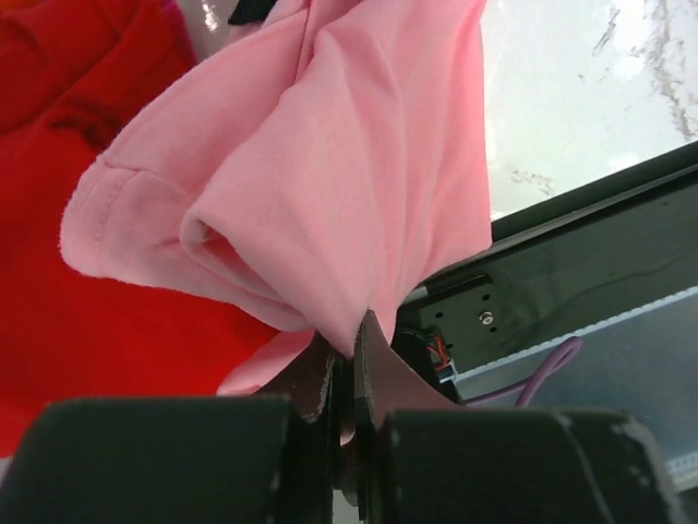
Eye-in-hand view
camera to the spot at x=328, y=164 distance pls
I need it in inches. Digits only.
5.2
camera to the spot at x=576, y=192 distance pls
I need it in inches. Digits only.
12.4
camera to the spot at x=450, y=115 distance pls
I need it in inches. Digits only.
9.2
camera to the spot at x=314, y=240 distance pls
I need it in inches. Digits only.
4.8
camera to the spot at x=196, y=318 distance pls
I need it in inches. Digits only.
10.1
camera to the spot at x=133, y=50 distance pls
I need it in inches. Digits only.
6.9
